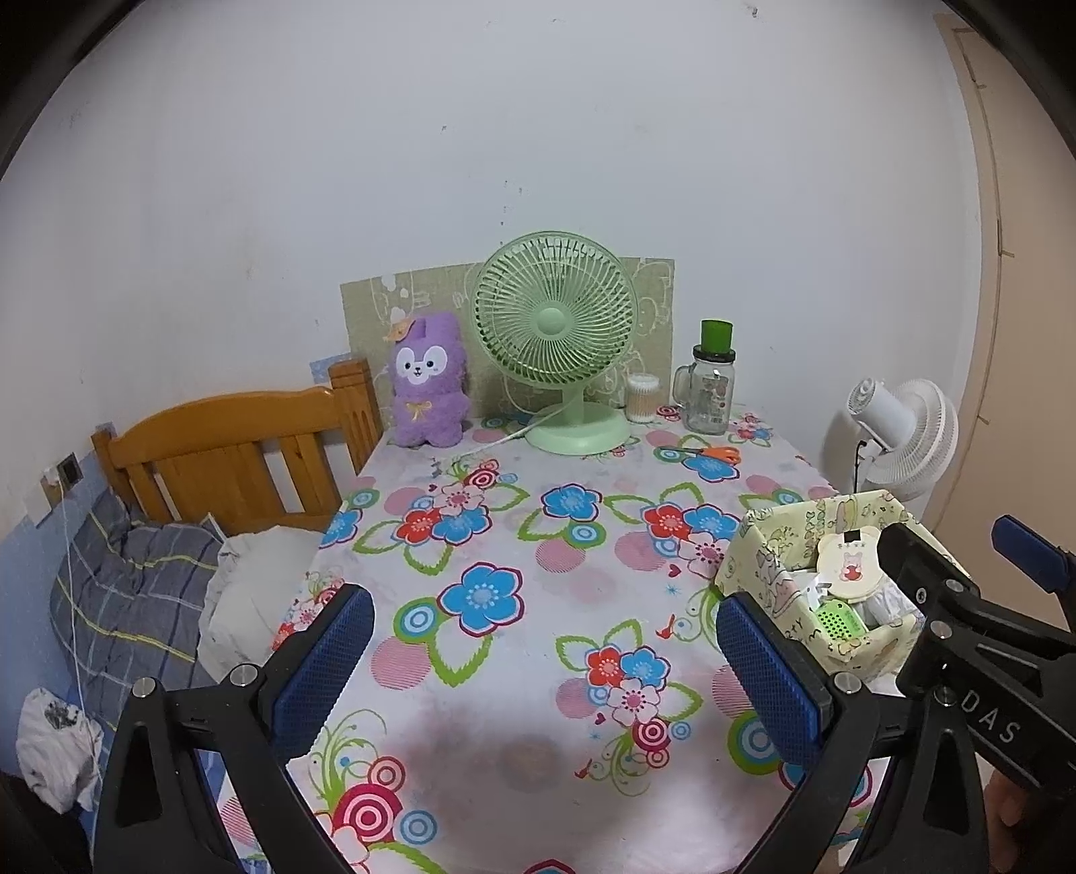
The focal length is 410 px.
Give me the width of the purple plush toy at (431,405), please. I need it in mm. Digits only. 117
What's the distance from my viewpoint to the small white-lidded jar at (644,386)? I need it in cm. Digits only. 68.7
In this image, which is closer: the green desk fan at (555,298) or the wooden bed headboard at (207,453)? green desk fan
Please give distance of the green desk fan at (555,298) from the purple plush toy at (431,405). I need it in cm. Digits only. 27.9
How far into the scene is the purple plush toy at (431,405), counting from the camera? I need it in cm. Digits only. 64.6
